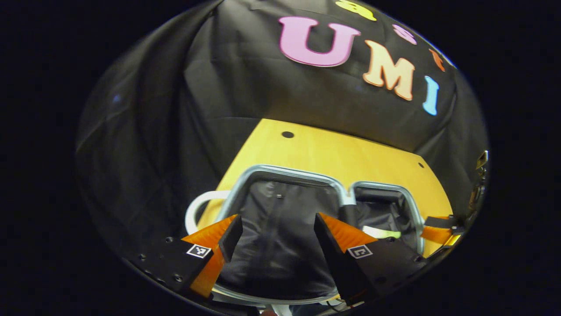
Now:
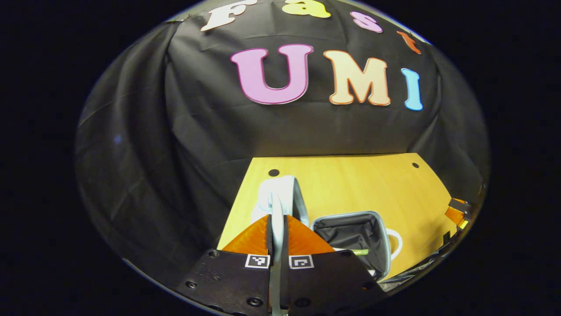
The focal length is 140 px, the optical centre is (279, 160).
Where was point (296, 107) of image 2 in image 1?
[329, 75]
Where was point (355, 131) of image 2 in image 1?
[376, 115]
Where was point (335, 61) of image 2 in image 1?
[374, 49]
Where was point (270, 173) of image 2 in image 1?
[283, 134]
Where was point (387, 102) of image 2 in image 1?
[409, 97]
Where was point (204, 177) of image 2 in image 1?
[198, 132]
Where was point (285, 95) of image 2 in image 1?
[324, 59]
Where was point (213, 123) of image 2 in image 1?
[233, 71]
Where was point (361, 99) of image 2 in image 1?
[389, 86]
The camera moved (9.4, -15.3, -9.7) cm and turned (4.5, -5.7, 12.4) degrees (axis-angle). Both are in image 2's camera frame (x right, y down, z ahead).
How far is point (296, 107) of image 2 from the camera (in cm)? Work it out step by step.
In image 1: (329, 75)
Lens distortion: too large to triangulate
Estimated depth ≈ 57.4 cm
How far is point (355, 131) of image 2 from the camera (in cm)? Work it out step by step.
In image 1: (376, 115)
Lens distortion: too large to triangulate
Estimated depth ≈ 62.3 cm
